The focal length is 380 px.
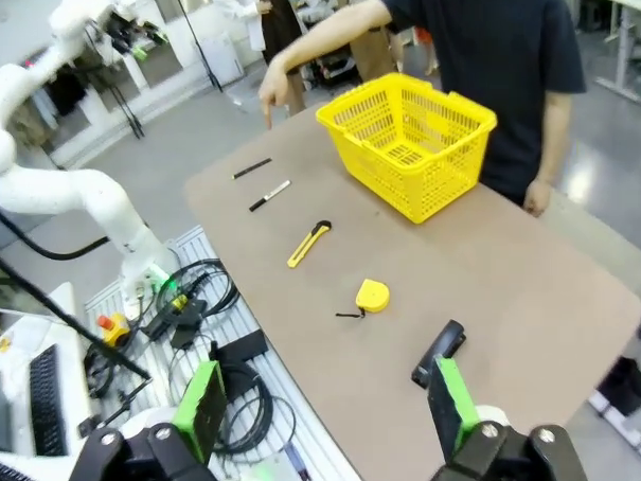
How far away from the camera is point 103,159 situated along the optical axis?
3805 mm

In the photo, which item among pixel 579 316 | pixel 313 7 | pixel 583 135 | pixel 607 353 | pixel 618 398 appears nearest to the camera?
pixel 607 353

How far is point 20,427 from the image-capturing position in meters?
0.789

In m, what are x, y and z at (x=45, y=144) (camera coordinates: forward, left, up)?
(3.384, 3.036, 1.078)

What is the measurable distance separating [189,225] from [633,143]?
3216 mm

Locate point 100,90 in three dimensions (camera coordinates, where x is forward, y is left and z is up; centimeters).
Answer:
(348.3, 238.9, 164.1)

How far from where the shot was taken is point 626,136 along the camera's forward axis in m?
2.078

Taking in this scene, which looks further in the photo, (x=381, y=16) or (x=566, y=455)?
(x=381, y=16)

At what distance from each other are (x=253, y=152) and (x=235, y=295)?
477mm

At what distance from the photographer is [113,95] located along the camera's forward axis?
360.7 centimetres

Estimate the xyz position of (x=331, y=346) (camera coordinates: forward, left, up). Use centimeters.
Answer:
(68.5, -1.9, -19.4)

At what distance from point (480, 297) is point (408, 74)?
303.7 centimetres

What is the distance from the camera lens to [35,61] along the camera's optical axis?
2884mm

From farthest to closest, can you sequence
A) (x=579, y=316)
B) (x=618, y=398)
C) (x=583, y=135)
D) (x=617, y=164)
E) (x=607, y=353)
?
(x=583, y=135) → (x=617, y=164) → (x=618, y=398) → (x=579, y=316) → (x=607, y=353)

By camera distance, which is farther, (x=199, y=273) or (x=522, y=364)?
(x=199, y=273)

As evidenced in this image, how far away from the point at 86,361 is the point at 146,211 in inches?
80.25

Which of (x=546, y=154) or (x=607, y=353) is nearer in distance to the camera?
(x=607, y=353)

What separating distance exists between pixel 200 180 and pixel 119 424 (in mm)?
770

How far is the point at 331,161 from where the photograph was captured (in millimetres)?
1062

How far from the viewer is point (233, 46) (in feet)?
12.581

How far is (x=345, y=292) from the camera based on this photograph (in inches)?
29.87

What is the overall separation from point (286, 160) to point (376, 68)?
1456 millimetres

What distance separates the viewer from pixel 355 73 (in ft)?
10.885
